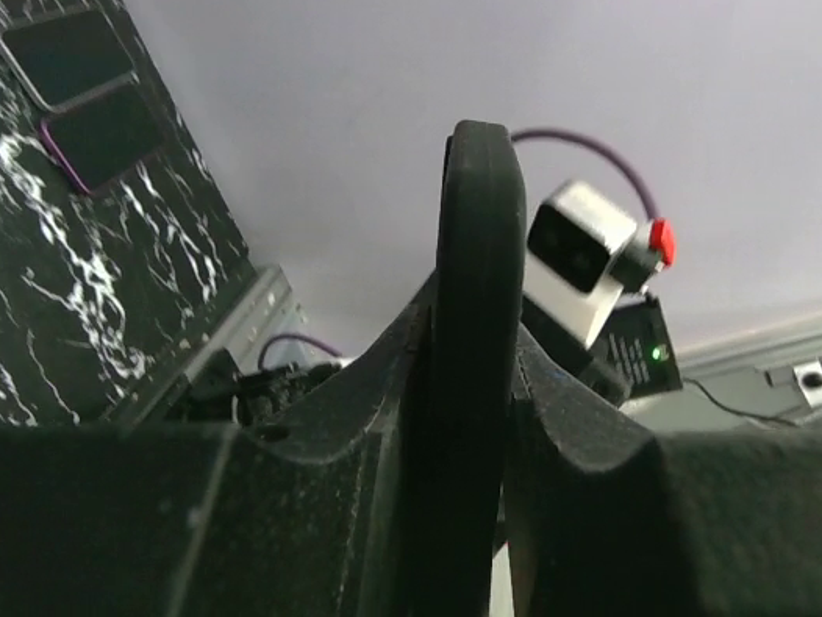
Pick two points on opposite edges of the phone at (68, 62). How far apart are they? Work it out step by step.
Physical span: about 7.7 cm
Opposite edges: (47, 16), (86, 99)
Span in the image = sqrt((86 - 47)^2 + (99 - 16)^2) = 92 px
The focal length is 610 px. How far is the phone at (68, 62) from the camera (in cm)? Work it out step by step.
Depth = focal length * physical span / span in the image = 610 * 7.7 / 92 = 51.1 cm
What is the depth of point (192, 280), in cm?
63.6
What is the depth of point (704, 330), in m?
0.834
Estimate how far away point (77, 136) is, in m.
0.526
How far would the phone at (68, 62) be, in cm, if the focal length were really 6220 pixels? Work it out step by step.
Depth = focal length * physical span / span in the image = 6220 * 7.7 / 92 = 520.6 cm
